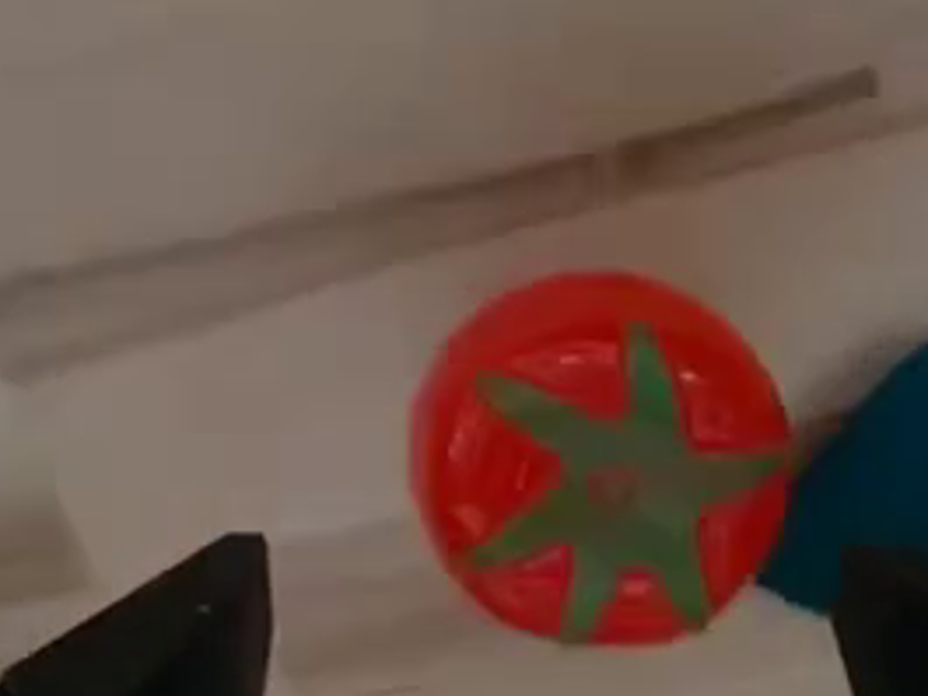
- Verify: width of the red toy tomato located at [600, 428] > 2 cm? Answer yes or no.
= yes
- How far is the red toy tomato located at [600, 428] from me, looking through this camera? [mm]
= 150
